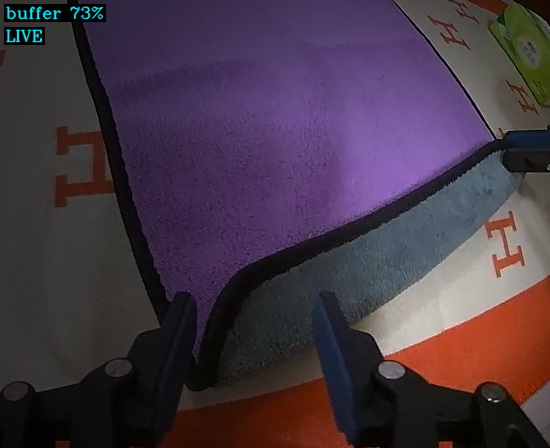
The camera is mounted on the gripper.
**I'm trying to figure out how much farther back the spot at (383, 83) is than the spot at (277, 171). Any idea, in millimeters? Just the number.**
54

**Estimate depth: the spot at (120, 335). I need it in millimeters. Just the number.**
134

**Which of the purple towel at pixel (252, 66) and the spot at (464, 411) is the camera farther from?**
purple towel at pixel (252, 66)

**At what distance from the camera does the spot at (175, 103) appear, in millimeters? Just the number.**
173

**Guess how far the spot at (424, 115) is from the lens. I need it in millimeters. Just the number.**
233

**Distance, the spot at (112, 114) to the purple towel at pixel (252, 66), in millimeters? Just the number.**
88

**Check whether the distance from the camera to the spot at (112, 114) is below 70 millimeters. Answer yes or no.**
no

